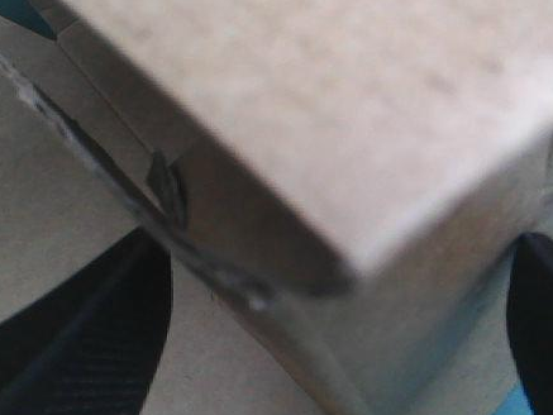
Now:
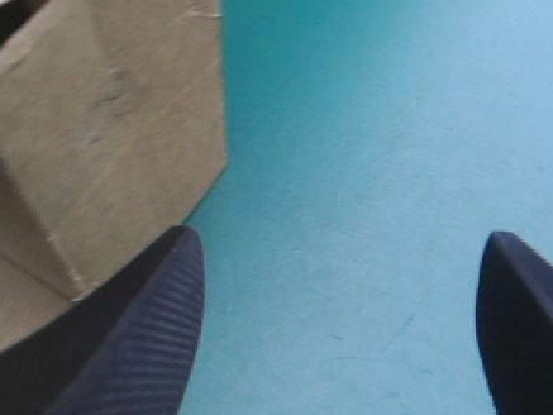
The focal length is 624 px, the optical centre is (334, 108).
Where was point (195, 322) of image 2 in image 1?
on the gripper
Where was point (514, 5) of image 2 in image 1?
out of view
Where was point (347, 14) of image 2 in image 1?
out of view
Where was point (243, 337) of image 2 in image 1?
out of view
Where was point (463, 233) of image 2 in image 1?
out of view
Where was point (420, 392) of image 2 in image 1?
out of view
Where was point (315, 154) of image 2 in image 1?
out of view
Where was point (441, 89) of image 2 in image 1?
out of view
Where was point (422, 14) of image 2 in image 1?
out of view
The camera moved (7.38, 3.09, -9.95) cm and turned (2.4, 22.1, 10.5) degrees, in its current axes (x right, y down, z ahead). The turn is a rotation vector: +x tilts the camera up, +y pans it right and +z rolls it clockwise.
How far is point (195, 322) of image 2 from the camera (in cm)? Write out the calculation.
Match in image 1: it moves with the camera, so can't triangulate
Depth ≈ 11.5 cm
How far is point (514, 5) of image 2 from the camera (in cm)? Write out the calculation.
Match in image 1: out of view, so can't triangulate
Depth ≈ 44.2 cm
